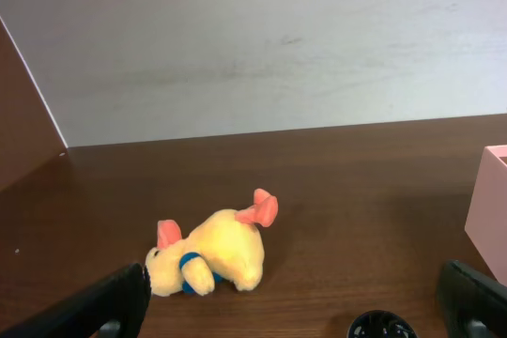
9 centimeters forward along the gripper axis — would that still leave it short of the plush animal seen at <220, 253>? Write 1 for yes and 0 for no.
1
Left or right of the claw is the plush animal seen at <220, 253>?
left
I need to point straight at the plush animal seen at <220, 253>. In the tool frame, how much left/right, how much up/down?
6.9 centimeters left, 12.2 centimeters down
